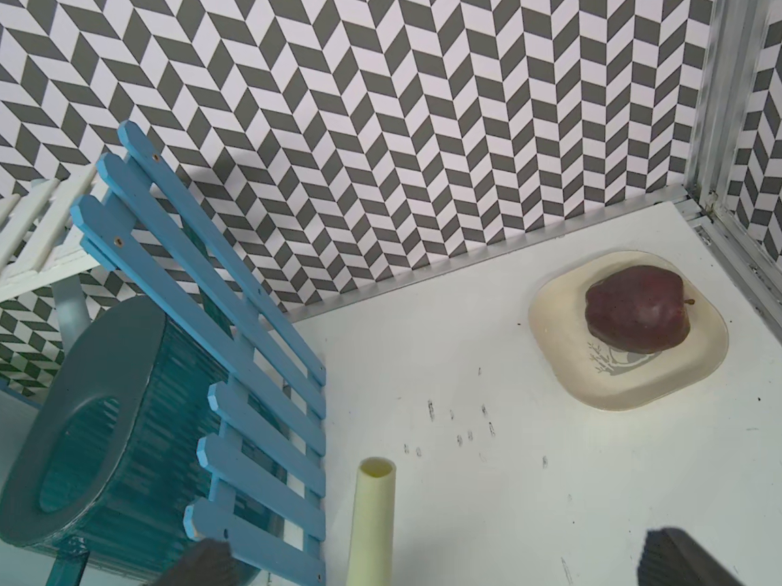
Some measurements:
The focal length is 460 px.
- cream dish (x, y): (558, 301)
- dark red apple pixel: (636, 308)
